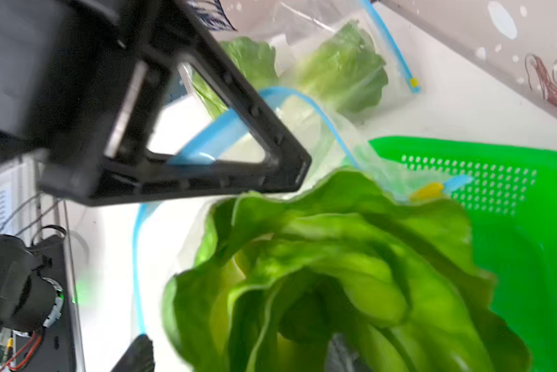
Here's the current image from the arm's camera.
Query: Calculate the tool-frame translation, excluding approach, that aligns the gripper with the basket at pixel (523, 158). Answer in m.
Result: right 0.295 meters and down 0.057 meters
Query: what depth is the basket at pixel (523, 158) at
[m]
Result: 0.336 meters
